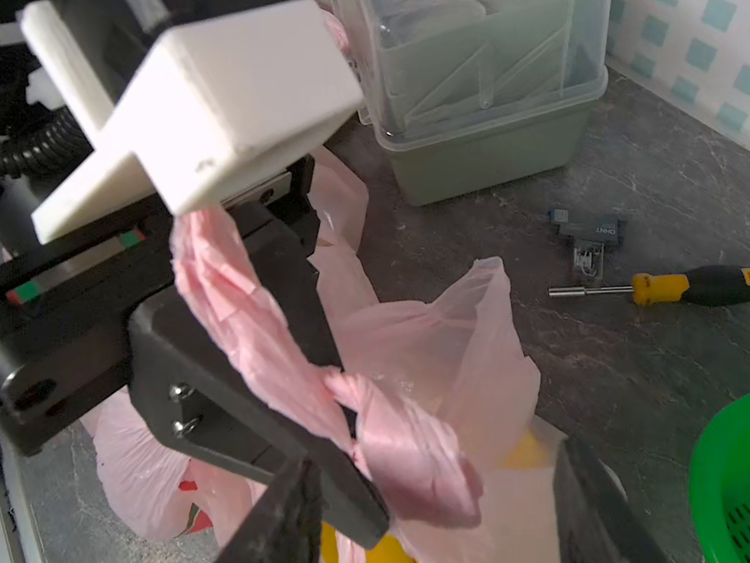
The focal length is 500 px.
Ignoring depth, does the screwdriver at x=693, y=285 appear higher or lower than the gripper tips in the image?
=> higher
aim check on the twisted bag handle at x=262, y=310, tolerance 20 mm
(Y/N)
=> N
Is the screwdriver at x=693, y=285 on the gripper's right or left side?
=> right
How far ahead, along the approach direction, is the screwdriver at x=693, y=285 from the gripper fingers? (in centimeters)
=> 30.2
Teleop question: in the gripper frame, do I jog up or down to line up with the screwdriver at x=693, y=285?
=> down
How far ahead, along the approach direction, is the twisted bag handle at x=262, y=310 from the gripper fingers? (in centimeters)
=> 2.9
